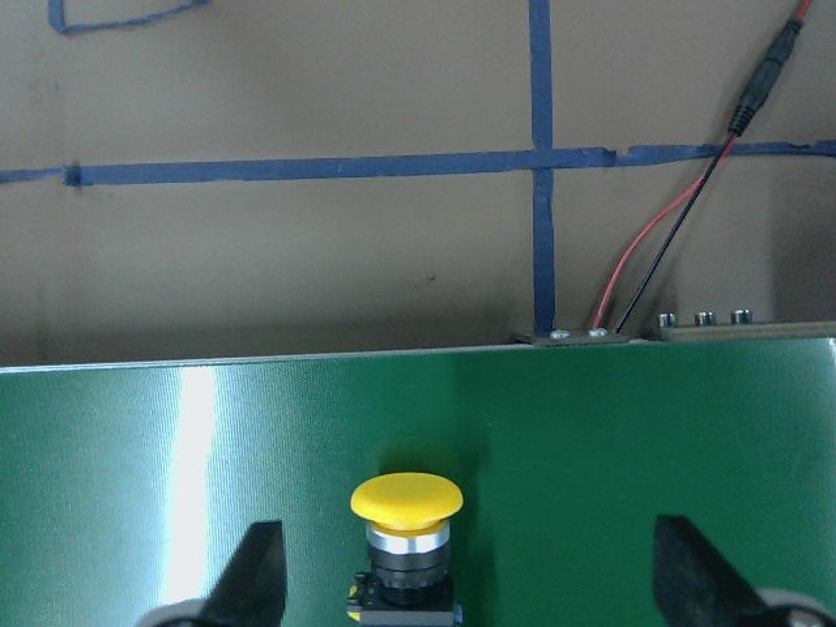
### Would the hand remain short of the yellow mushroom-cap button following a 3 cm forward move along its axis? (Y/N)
Y

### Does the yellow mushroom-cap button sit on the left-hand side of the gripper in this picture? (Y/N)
Y

